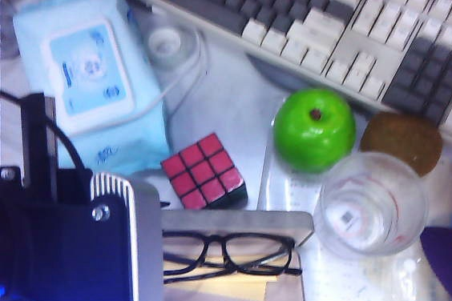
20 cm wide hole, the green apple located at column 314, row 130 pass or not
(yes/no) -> Yes
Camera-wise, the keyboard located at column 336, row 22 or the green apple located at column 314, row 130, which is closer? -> The green apple
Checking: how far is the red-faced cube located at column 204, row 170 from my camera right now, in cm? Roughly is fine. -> 32 cm
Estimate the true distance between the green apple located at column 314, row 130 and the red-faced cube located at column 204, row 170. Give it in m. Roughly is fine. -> 0.10 m
